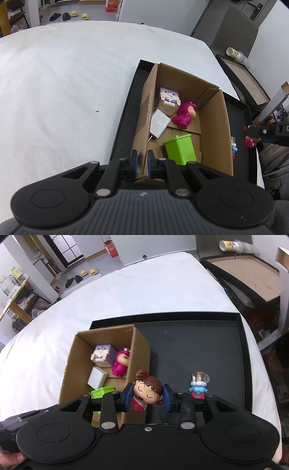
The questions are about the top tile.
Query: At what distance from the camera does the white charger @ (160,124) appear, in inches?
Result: ~9.9 inches.
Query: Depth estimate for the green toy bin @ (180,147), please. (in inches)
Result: ~8.2 inches.
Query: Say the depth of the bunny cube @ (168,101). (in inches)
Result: ~10.1 inches.
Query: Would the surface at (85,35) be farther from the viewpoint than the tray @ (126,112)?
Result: Yes.
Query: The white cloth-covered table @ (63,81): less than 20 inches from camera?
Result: Yes.
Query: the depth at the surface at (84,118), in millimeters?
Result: ~247 millimeters.
